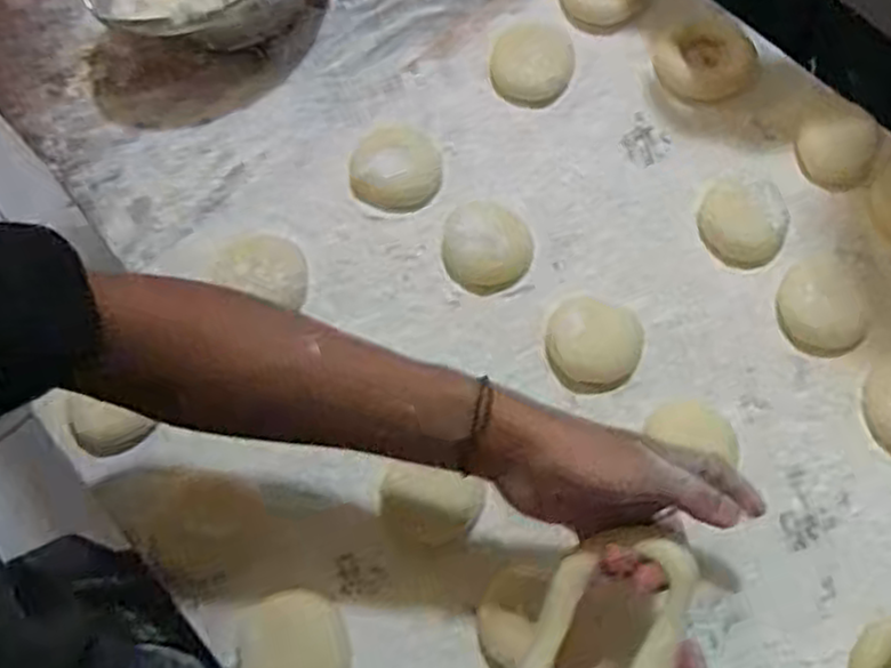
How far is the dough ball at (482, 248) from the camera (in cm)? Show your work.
Opposite edges: (487, 200), (487, 295)
Physical size ≈ 6.7 cm
Size in pixels = 295 - 200 = 95 px
Focal length ≈ 840 px
Distance from the camera = focal length × physical size / size in pixels = 840 × 6.7 / 95 = 59.2 cm
